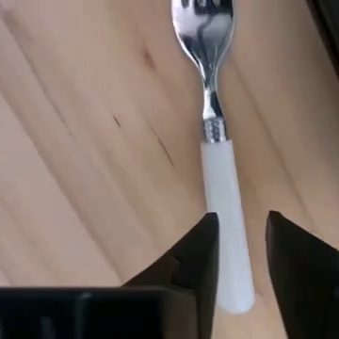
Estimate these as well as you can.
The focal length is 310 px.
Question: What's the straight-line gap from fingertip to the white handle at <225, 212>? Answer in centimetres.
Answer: Right now, the white handle at <225, 212> is 1.8 centimetres from the gripper tips.

